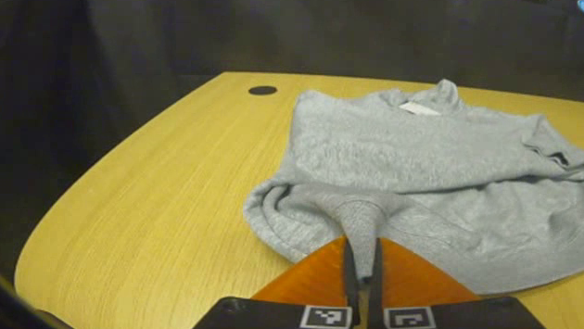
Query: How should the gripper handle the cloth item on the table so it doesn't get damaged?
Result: Grip a fold of the fabric gently and lift it slowly so it doesn't stretch or snag.
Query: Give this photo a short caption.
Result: Robot gripper pinching a grey garment
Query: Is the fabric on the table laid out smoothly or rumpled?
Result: Rumpled, with loose folds
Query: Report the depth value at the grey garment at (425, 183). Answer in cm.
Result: I'd say 26.0 cm.
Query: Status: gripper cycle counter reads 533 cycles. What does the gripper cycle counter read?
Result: The gripper cycle counter reads 533 cycles.
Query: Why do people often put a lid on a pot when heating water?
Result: A lid keeps heat in, so the water boils sooner.
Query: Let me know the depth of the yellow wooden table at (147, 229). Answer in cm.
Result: 23.3 cm or so.
